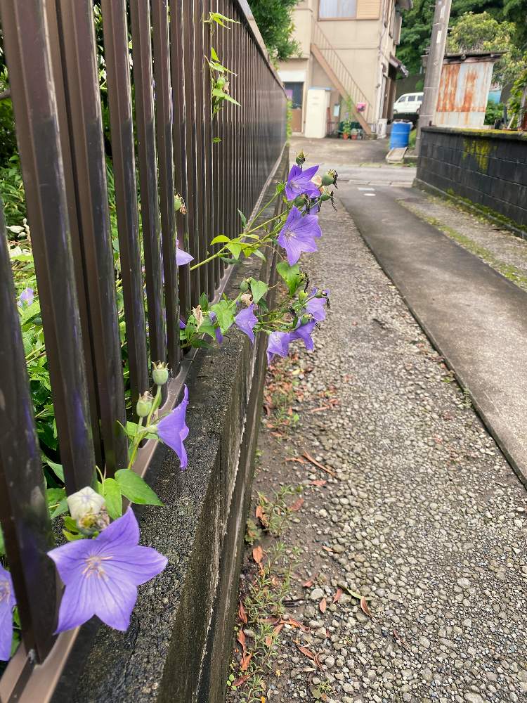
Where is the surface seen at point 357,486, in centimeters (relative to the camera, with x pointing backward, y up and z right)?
(-261, -62, 43)

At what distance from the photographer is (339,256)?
6676mm

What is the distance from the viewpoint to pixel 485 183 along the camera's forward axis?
356 inches

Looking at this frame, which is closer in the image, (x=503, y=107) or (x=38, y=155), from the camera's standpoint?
(x=38, y=155)

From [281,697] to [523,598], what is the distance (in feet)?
3.10

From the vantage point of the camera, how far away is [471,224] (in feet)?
28.4

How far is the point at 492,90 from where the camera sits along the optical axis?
36094 mm

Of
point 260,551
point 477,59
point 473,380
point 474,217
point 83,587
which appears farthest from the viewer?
point 477,59

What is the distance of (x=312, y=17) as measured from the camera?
26.8 metres

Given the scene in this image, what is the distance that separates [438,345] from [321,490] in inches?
73.0

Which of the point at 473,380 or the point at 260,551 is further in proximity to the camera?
the point at 473,380

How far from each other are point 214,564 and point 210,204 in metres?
1.33

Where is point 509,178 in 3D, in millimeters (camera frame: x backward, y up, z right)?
(-8094, 2460, 3498)

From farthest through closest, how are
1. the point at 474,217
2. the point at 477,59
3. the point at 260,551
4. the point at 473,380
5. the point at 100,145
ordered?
1. the point at 477,59
2. the point at 474,217
3. the point at 473,380
4. the point at 260,551
5. the point at 100,145

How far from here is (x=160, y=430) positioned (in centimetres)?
102

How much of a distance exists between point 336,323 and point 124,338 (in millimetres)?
3240

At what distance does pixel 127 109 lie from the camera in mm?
1063

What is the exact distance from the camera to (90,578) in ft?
2.28

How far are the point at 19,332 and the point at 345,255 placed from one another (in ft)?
20.7

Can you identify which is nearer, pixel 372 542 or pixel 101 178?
pixel 101 178

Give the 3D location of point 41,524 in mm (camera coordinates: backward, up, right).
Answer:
(-714, -217, -279)

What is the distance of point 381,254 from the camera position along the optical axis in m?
6.66

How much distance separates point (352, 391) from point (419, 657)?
1.81 meters
